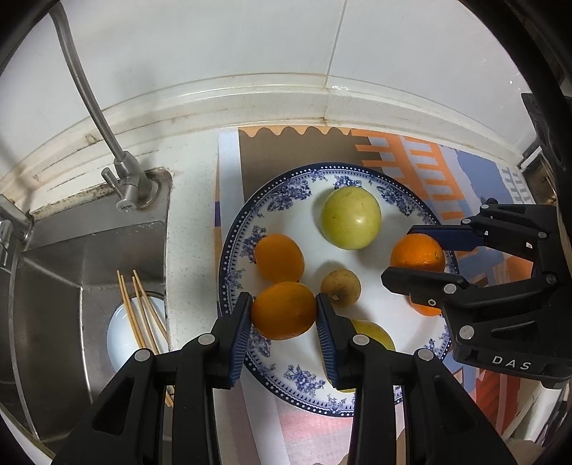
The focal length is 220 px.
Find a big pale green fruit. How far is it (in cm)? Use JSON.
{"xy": [350, 220], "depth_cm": 14.7}
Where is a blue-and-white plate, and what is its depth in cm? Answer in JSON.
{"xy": [286, 207], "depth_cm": 17.9}
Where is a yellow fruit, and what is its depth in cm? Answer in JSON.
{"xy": [340, 284], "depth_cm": 13.9}
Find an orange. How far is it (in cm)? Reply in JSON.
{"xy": [282, 312], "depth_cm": 10.2}
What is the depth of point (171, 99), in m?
0.183
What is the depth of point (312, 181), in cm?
19.0
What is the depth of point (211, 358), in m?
0.070
